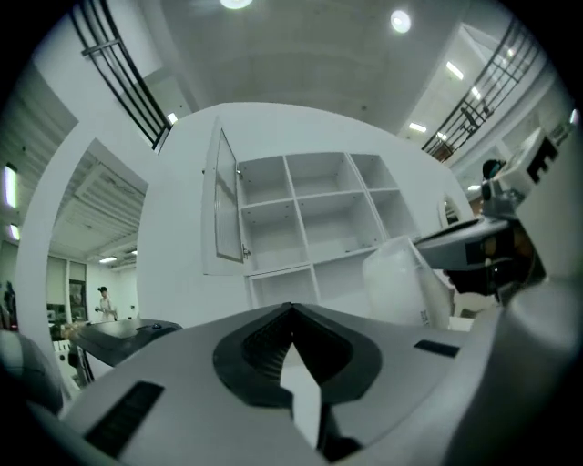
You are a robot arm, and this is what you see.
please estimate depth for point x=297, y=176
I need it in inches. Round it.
About 37 inches.
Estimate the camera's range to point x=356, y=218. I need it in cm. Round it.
Depth: 83 centimeters.
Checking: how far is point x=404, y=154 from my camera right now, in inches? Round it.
Looks like 48 inches.
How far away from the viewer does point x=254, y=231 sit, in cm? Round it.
Its depth is about 86 centimeters.
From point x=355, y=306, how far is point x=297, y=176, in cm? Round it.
That's roughly 97 centimeters.
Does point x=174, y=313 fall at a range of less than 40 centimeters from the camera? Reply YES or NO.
NO
